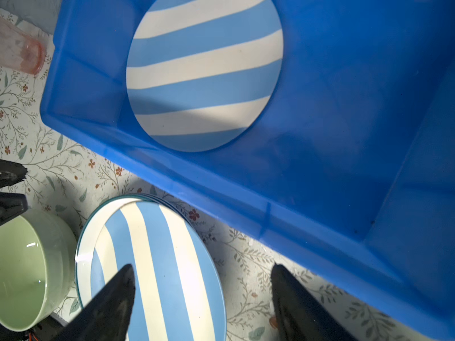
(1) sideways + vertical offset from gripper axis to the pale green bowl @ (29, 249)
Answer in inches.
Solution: 11.7 inches to the left, then 7.1 inches down.
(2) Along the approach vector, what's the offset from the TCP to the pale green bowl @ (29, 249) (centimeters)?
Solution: About 17.5 centimeters.
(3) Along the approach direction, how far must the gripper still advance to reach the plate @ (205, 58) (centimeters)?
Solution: About 20.2 centimeters.
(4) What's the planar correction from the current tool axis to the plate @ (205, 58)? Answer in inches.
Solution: 0.2 inches to the right, then 3.6 inches up.
